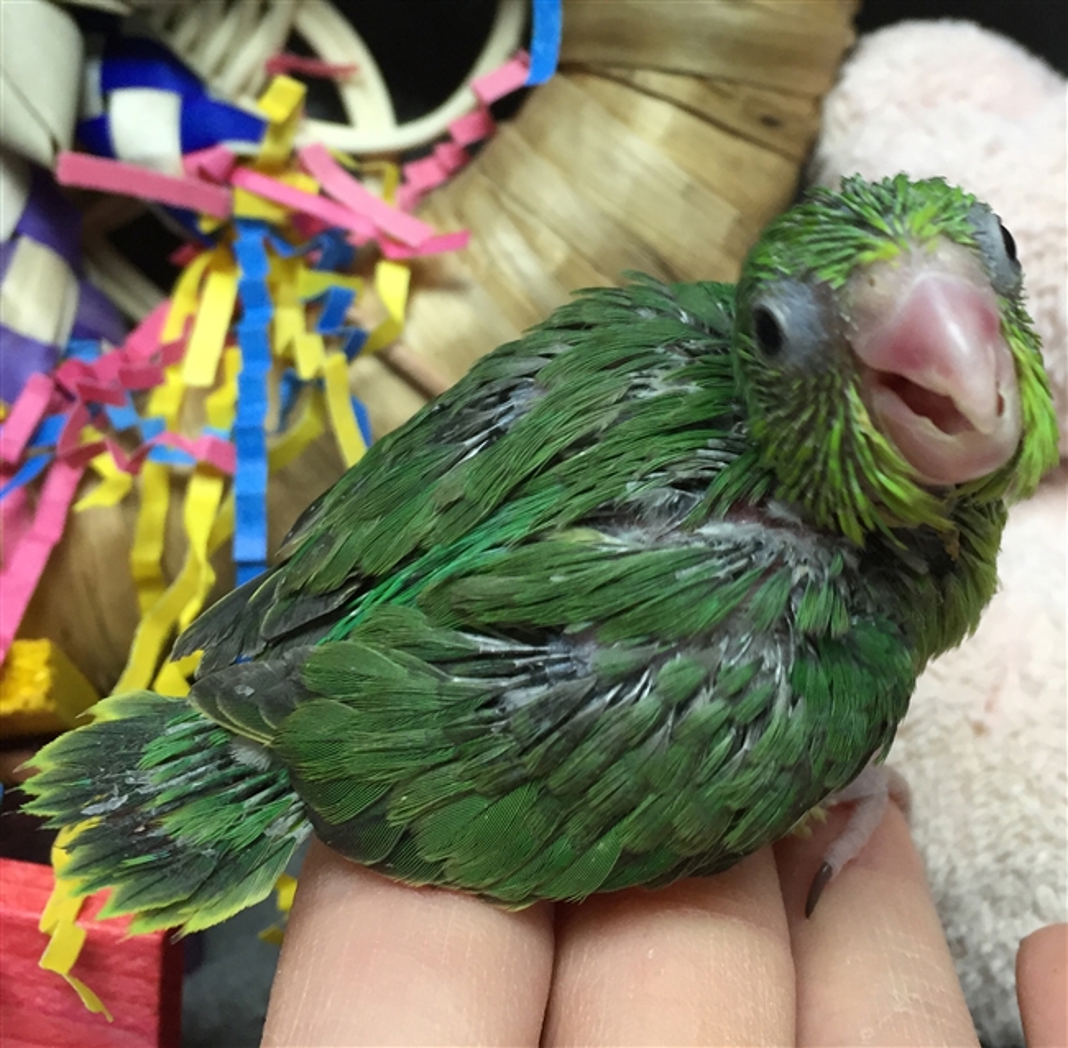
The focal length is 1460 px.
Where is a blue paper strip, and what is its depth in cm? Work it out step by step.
Pixel: (250, 401)
Edges: (247, 579), (253, 220)
Size in the image = √((253 - 247)² + (579 - 220)²) = 359 px
Real size ≈ 3.3 cm
Distance = focal length × real size / size in the image = 1460 × 3.3 / 359 = 13.4 cm
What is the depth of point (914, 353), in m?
0.08
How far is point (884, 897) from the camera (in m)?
0.11
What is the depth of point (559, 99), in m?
0.14
